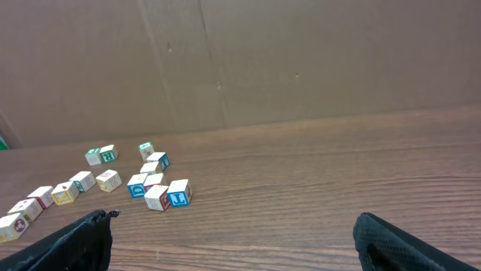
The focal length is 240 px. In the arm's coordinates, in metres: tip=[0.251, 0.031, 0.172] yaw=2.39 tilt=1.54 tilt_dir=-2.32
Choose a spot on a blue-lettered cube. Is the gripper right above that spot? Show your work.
Blue-lettered cube: pixel (179, 192)
Going straight down, the gripper lands: below the image
Offset right in the image ~ -0.124 m
Offset up in the image ~ 0.235 m
Image right, in the arm's axes = (cos(yaw), sin(yaw)) = (cos(2.39), sin(2.39)) = (-0.731, 0.683)
Image up, in the arm's axes = (-sin(yaw), cos(yaw)) = (-0.683, -0.731)
Move = offset right * image right + offset up * image up = -0.124 * (-0.731, 0.683) + 0.235 * (-0.683, -0.731) = (-0.070, -0.256) m
Target = tip + move = (0.251, 0.031) + (-0.070, -0.256) = (0.181, -0.225) m
Length of the move = sqrt((-0.070)**2 + (-0.256)**2) = 0.265 m
Lined up (within 0.02 m)? 0.265 >= 0.02, so no
